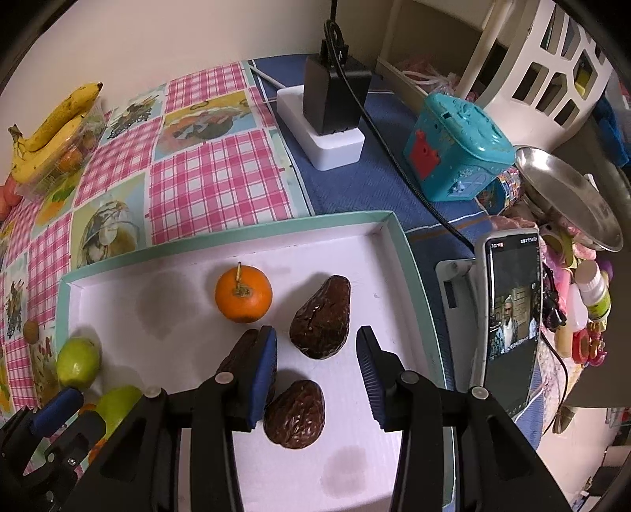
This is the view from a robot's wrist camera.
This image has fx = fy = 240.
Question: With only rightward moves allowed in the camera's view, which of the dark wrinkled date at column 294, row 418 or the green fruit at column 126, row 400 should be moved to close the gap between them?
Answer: the green fruit

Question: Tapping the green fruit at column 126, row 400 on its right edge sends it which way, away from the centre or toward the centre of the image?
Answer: away from the centre

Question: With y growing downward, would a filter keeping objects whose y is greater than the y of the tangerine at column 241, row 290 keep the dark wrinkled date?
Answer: yes

